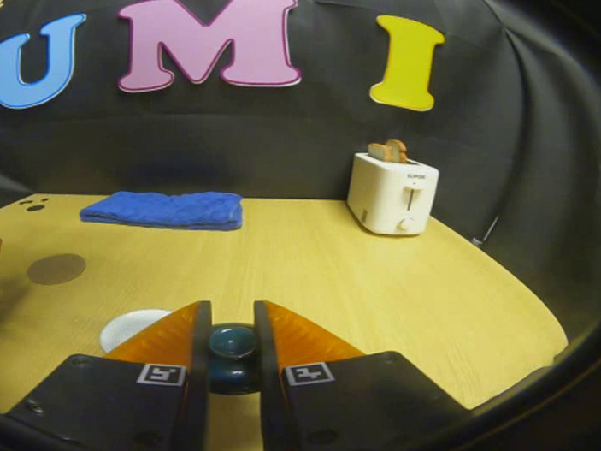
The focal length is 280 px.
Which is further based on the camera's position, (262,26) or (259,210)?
(259,210)

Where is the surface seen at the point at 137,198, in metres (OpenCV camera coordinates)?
(-0.390, -0.069, 0.571)

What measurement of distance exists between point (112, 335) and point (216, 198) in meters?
0.48

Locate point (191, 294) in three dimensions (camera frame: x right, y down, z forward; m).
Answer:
(-0.134, 0.104, 0.322)

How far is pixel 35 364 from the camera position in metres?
0.14

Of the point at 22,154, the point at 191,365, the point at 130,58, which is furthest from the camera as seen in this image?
the point at 22,154

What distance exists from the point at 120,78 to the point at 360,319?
26.77 inches

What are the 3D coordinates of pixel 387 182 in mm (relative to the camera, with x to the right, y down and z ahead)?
(167, -86, 492)

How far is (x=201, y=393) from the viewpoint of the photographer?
0.213ft

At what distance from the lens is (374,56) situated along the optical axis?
0.50 meters

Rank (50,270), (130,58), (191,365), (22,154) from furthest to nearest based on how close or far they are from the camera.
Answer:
(22,154) → (130,58) → (50,270) → (191,365)

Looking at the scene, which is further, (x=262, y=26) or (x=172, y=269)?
(x=262, y=26)

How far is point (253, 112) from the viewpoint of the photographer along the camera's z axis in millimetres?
545

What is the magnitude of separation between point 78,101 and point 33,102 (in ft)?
0.48

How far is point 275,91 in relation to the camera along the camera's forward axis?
52.3cm

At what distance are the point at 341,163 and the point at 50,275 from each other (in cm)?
67.0

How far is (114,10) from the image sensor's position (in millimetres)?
310

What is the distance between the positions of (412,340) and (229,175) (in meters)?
0.55

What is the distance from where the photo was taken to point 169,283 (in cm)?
33.5

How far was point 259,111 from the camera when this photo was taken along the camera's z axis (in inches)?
21.50

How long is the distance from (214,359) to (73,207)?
685 mm

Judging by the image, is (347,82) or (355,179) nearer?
(347,82)

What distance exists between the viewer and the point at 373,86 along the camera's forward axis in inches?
21.43
